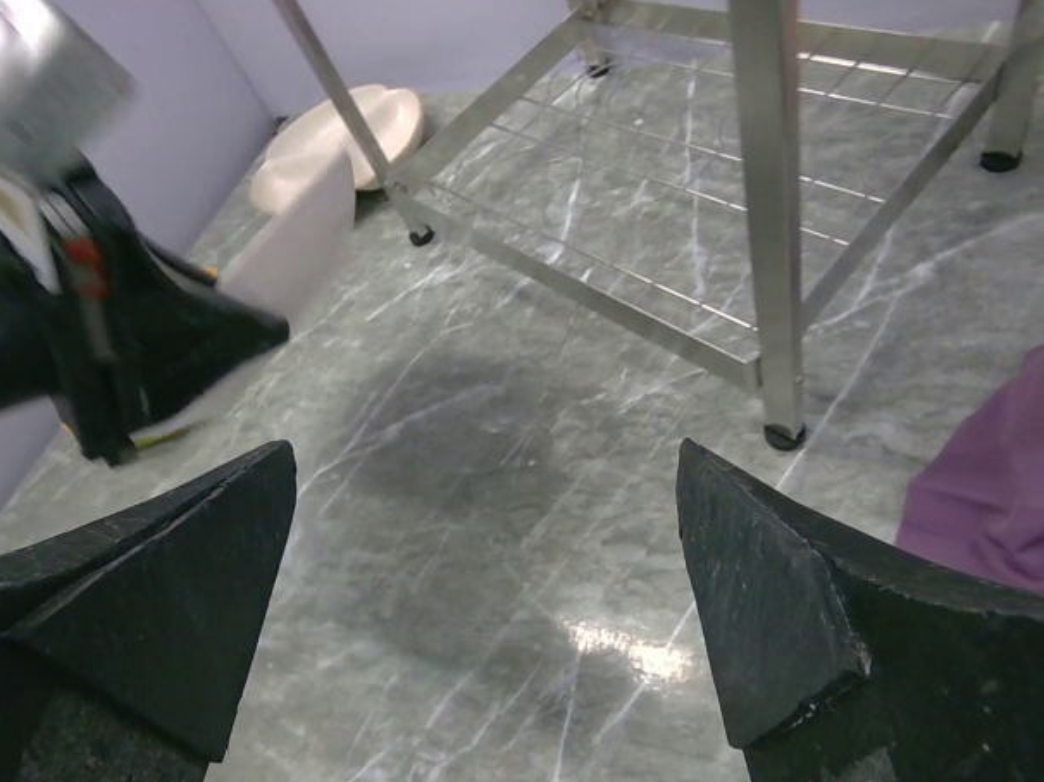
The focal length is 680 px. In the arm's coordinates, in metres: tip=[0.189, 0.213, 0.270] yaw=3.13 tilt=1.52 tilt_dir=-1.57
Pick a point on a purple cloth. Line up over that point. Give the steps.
Purple cloth: at (972, 519)
Going straight down, the gripper lands at: (693, 701)
Error right in the image ≈ 0.150 m
Error up in the image ≈ 0.070 m
Image right, in the arm's axes = (cos(yaw), sin(yaw)) = (cos(3.13), sin(3.13)) = (-1.000, 0.012)
Image up, in the arm's axes = (-sin(yaw), cos(yaw)) = (-0.012, -1.000)
Move = error right × image right + error up × image up = 0.150 × (-1.000, 0.012) + 0.070 × (-0.012, -1.000) = (-0.151, -0.068) m
New position = tip + move = (0.189, 0.213) + (-0.151, -0.068) = (0.038, 0.145) m
Distance to move = √((-0.151)² + (-0.068)²) = 0.166 m
Already lined up (within 0.02 m)? 0.166 ≥ 0.02, so no
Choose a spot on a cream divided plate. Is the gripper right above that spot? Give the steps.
Cream divided plate: at (283, 267)
Going straight down, the gripper lands at: (693, 701)
Error right in the image ≈ -0.125 m
Error up in the image ≈ 0.153 m
Image right, in the arm's axes = (cos(yaw), sin(yaw)) = (cos(3.13), sin(3.13)) = (-1.000, 0.012)
Image up, in the arm's axes = (-sin(yaw), cos(yaw)) = (-0.012, -1.000)
Move = error right × image right + error up × image up = -0.125 × (-1.000, 0.012) + 0.153 × (-0.012, -1.000) = (0.123, -0.154) m
New position = tip + move = (0.189, 0.213) + (0.123, -0.154) = (0.312, 0.059) m
Distance to move = √(0.123² + (-0.154)²) = 0.197 m
Lined up (within 0.02 m)? 0.197 ≥ 0.02, so no
